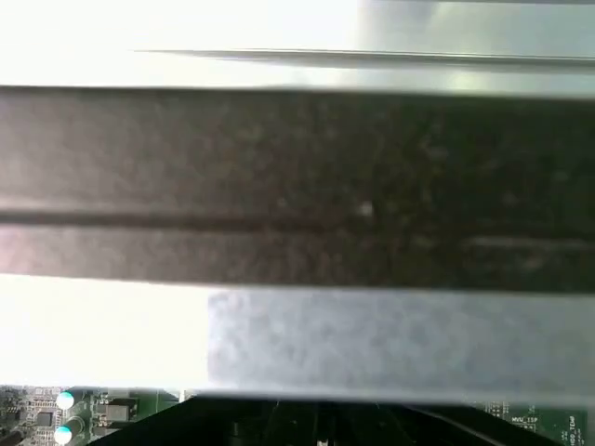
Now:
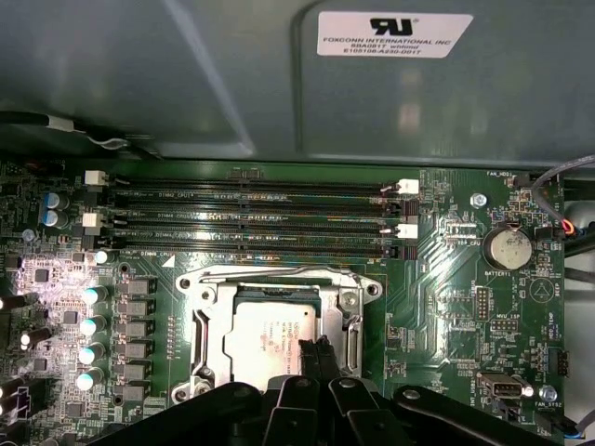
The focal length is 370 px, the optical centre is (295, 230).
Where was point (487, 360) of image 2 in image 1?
out of view
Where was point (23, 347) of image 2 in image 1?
out of view
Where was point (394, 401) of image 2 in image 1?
on the gripper
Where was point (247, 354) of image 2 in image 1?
out of view
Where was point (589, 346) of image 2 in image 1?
out of view
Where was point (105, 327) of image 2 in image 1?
[83, 429]
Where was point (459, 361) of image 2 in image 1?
out of view
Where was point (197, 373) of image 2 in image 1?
out of view
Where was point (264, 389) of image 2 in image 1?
out of view
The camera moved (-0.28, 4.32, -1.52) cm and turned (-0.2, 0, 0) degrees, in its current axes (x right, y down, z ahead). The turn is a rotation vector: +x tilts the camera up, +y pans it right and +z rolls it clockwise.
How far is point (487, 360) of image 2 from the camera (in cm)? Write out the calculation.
Match in image 1: out of view, so can't triangulate
Depth by eye ~ 18.1 cm
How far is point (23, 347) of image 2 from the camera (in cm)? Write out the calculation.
Match in image 1: out of view, so can't triangulate
Depth by eye ~ 18.2 cm
